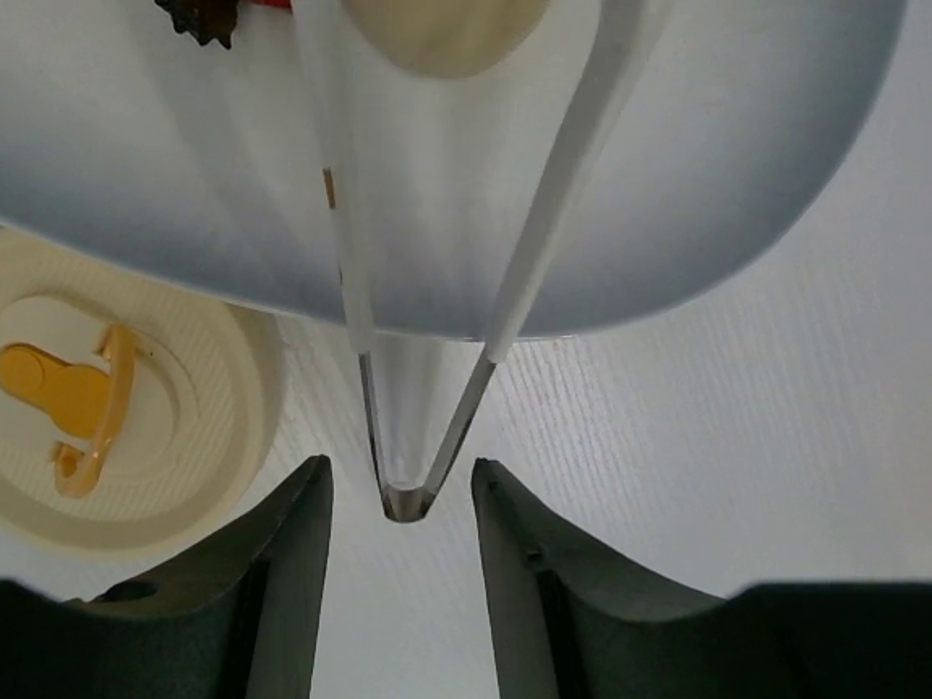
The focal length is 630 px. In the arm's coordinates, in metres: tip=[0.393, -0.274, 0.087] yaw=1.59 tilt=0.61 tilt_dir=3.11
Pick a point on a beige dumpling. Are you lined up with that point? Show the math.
Beige dumpling: at (443, 39)
Where the gripper would land if it went straight down: (403, 396)
Error right in the picture ≈ 0.009 m
Error up in the picture ≈ 0.103 m
Picture right, in the arm's axes = (cos(yaw), sin(yaw)) = (cos(1.59), sin(1.59)) = (-0.019, 1.000)
Picture up, in the arm's axes = (-sin(yaw), cos(yaw)) = (-1.000, -0.019)
Move = error right × picture right + error up × picture up = 0.009 × (-0.019, 1.000) + 0.103 × (-1.000, -0.019) = (-0.103, 0.007) m
Goal = tip + move = (0.393, -0.274) + (-0.103, 0.007) = (0.290, -0.267) m
Length of the move = √((-0.103)² + 0.007²) = 0.103 m
Lined up (within 0.02 m)? 0.103 ≥ 0.02, so no
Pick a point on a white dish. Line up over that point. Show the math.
White dish: at (156, 153)
Where the gripper would land if it went straight down: (403, 396)
Error right in the picture ≈ -0.076 m
Error up in the picture ≈ 0.078 m
Picture right, in the arm's axes = (cos(yaw), sin(yaw)) = (cos(1.59), sin(1.59)) = (-0.019, 1.000)
Picture up, in the arm's axes = (-sin(yaw), cos(yaw)) = (-1.000, -0.019)
Move = error right × picture right + error up × picture up = -0.076 × (-0.019, 1.000) + 0.078 × (-1.000, -0.019) = (-0.077, -0.077) m
Goal = tip + move = (0.393, -0.274) + (-0.077, -0.077) = (0.316, -0.351) m
Length of the move = √((-0.077)² + (-0.077)²) = 0.109 m
Lined up to begin with (within 0.02 m)? 0.109 ≥ 0.02, so no
